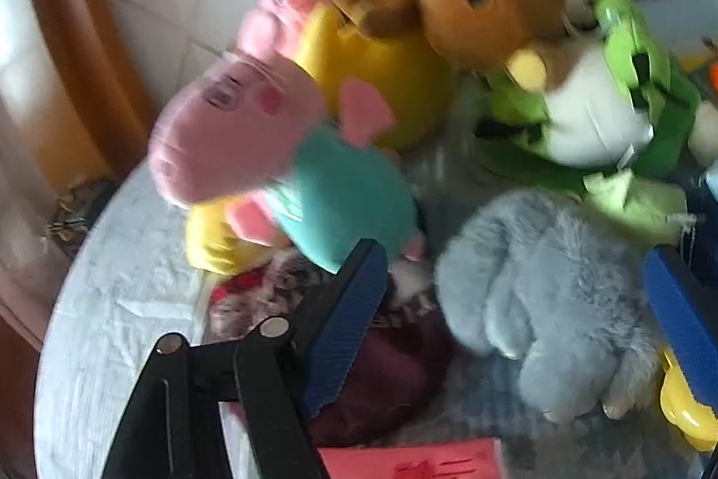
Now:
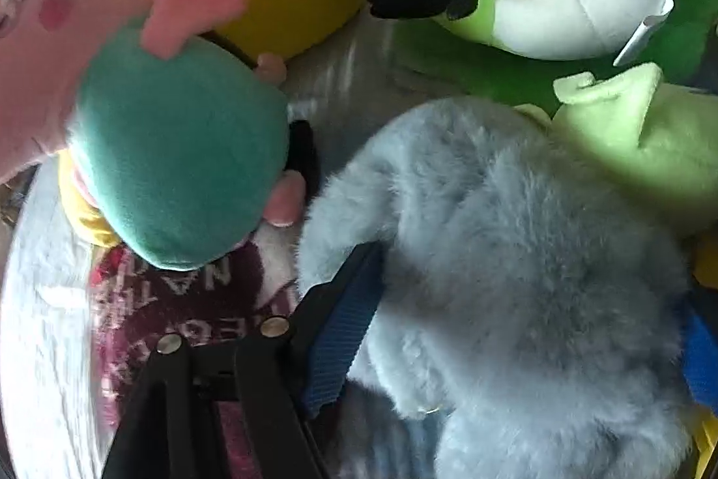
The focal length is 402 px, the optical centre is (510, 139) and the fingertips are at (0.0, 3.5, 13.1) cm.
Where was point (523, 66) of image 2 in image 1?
[563, 170]
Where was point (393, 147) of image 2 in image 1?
[504, 209]
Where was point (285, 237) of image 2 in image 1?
[416, 266]
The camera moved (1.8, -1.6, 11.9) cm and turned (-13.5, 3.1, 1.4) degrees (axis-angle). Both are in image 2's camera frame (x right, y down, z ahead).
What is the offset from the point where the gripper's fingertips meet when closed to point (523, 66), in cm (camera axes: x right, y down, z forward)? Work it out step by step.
Same point in image 1: (563, 170)
Lens distortion: small
Corrected for the turn = (563, 170) rotated by (13.5, -3.1, -1.4) degrees = (541, 74)
Shift in x = 541 - 523 = 18 px
Pixels from centre = 541 - 510 = 31 px
Depth = (focal length * move right - pixels from centre * move ahead) / shift = (402 * 1.8 - 31 * 11.9) / 18 = (723.6 - 368.9) / 18 = 354.7 / 18 = 19.7 cm
Right of the camera = (x - centre x) * depth / focal length = (523 - 510) * 19.7 / 402 = 0.6 cm
Down from the camera = (y - centre y) * depth / focal length = (66 - 139) * 19.7 / 402 = -3.6 cm
Offset = (right, down, depth) - fingertips = (0.6, -3.6, 19.7) - (0.0, 3.5, 13.1) = (0.6, -7.1, 6.6) cm
Between the fingers? no
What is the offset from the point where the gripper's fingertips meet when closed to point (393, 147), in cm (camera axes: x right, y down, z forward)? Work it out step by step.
Same point in image 1: (504, 209)
Lens distortion: small
Corrected for the turn = (504, 209) rotated by (13.5, -3.1, -1.4) degrees = (483, 114)
Shift in x = 483 - 393 = 90 px
Pixels from centre = 483 - 510 = -27 px
Depth = (focal length * move right - pixels from centre * move ahead) / shift = (402 * 1.8 - (-27) * 11.9) / 90 = (723.6 - (-321.3)) / 90 = 1044.9 / 90 = 11.6 cm
Right of the camera = (x - centre x) * depth / focal length = (393 - 510) * 11.6 / 402 = -3.4 cm
Down from the camera = (y - centre y) * depth / focal length = (147 - 139) * 11.6 / 402 = 0.2 cm
Offset = (right, down, depth) - fingertips = (-3.4, 0.2, 11.6) - (0.0, 3.5, 13.1) = (-3.4, -3.3, -1.5) cm
Between the fingers? no
